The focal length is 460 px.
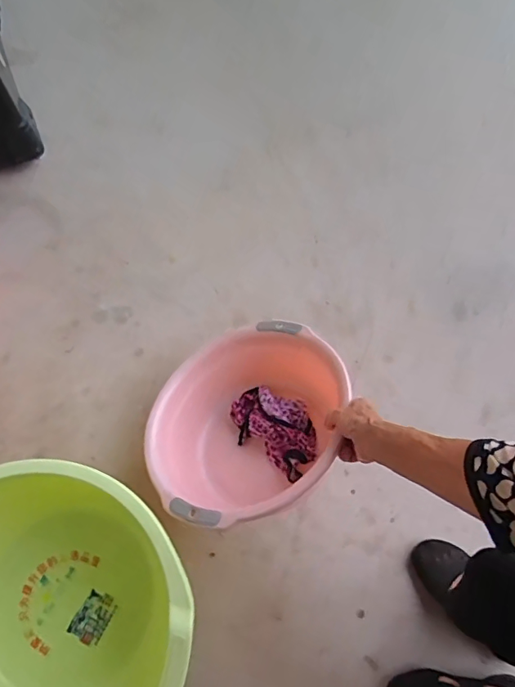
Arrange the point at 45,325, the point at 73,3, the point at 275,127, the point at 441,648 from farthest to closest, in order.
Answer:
the point at 73,3 → the point at 275,127 → the point at 45,325 → the point at 441,648

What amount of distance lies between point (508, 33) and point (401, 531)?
2.809 feet

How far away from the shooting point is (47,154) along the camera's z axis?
0.967m

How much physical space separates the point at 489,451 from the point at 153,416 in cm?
48.2

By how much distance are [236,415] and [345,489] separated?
0.763 feet

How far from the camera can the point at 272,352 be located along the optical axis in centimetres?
78.3

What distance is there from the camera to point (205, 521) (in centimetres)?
59.6

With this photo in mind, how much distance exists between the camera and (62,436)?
0.802m

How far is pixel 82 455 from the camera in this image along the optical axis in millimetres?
804

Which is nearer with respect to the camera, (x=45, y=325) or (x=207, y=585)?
(x=207, y=585)

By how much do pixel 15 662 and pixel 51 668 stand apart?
5.4cm

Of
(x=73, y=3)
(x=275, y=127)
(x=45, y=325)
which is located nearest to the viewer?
(x=45, y=325)

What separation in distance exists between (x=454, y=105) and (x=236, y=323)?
63.0 centimetres

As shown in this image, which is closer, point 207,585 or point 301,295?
point 207,585

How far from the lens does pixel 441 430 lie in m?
0.903

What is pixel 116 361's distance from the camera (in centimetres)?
85.5

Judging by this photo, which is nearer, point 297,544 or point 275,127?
point 297,544

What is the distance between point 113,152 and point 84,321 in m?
0.353

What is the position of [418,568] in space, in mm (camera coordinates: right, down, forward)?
(262, 367, 750)

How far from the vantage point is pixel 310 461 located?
27.63 inches

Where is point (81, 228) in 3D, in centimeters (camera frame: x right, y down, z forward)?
(-35.5, -23.1, 92.7)

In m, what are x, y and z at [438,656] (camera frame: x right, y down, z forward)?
(0.288, 0.497, 0.732)

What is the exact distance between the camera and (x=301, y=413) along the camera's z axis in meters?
0.750
